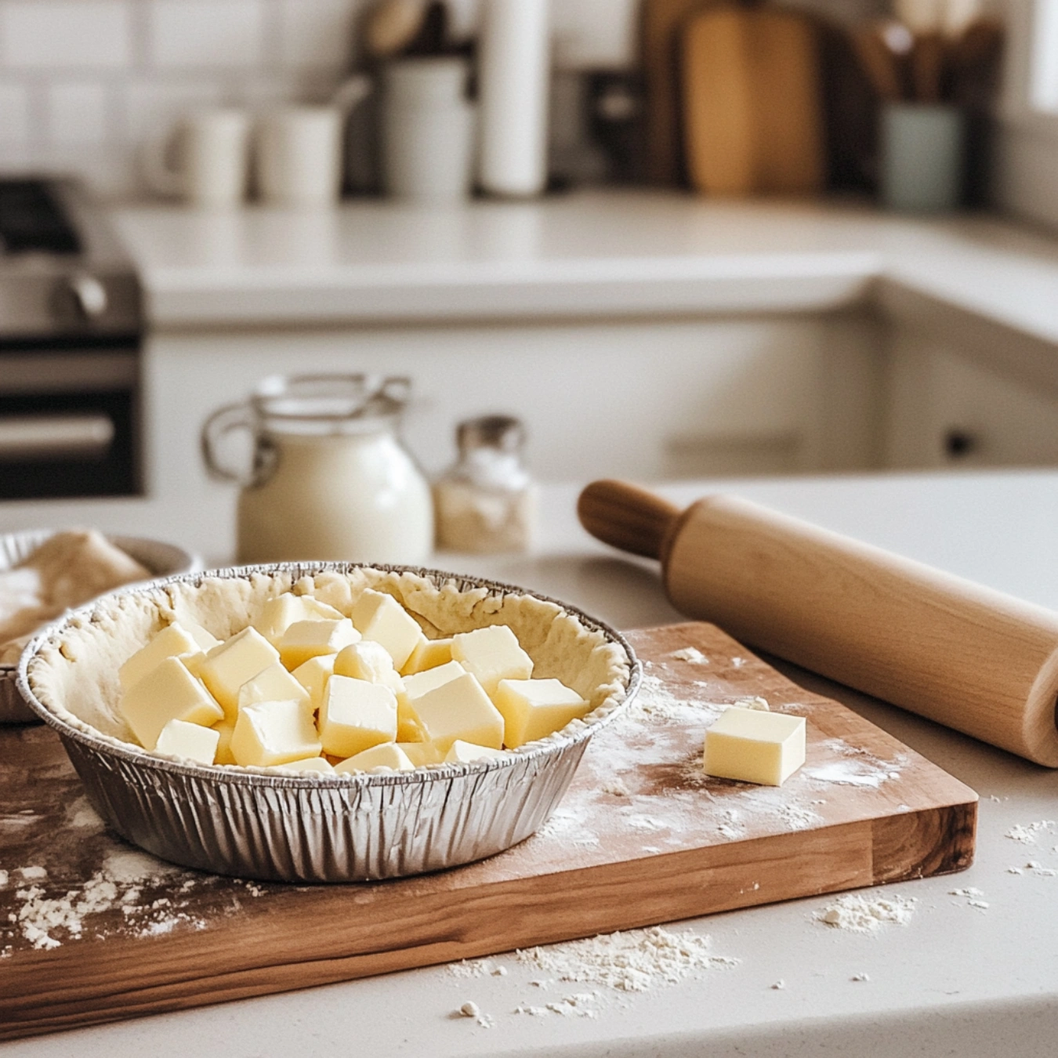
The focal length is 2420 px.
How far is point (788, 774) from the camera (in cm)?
95.6
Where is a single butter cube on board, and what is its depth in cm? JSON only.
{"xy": [755, 746], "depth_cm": 94.7}
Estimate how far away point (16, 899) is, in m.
0.864
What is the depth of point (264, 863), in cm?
87.3
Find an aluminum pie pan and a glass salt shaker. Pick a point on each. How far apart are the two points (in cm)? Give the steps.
Aluminum pie pan: at (327, 803), depth ≈ 85.1 cm
Glass salt shaker: at (487, 490), depth ≈ 126.2 cm
Difference across the image ≈ 12.6 cm
Depth difference = 126.2 - 85.1 = 41.1 cm
Total distance = √(difference across the image² + depth difference²) = √(12.6² + 41.1²) = 43.0 cm
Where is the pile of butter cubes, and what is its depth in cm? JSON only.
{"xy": [338, 692], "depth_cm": 89.8}
